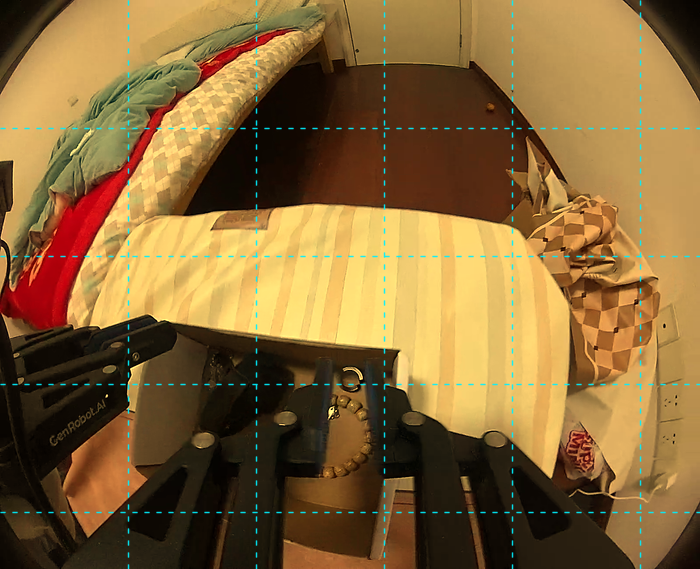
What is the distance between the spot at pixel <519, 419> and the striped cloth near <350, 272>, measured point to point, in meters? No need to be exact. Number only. 0.19
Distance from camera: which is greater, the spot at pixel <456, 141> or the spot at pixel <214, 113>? spot at pixel <456, 141>
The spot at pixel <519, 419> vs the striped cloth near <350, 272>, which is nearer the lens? spot at pixel <519, 419>
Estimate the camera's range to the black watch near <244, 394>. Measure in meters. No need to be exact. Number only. 0.16
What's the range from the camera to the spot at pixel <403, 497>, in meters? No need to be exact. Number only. 0.16
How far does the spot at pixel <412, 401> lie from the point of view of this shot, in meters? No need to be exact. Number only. 0.19
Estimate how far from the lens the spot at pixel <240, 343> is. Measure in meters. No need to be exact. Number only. 0.18
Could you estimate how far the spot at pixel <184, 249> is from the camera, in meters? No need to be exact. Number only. 0.28
